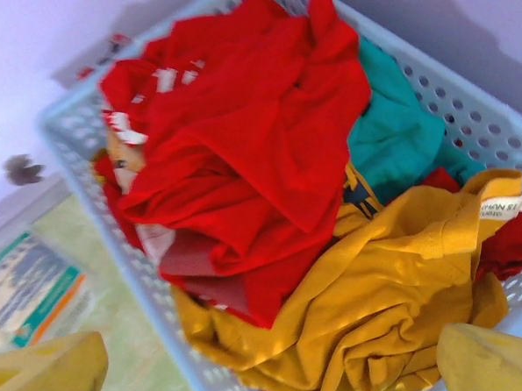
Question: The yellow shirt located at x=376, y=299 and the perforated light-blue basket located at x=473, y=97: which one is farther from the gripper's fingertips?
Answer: perforated light-blue basket

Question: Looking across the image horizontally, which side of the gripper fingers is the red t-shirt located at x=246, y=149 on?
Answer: left

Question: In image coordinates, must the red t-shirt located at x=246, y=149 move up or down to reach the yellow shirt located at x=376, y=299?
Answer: down

